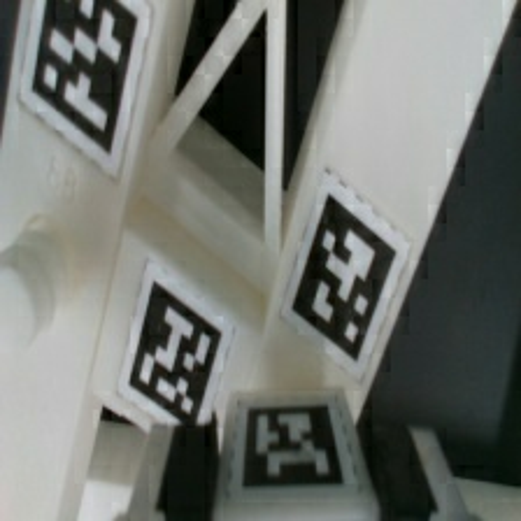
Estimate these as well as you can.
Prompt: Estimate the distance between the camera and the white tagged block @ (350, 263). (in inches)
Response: 3.7

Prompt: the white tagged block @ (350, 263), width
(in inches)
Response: 1.0

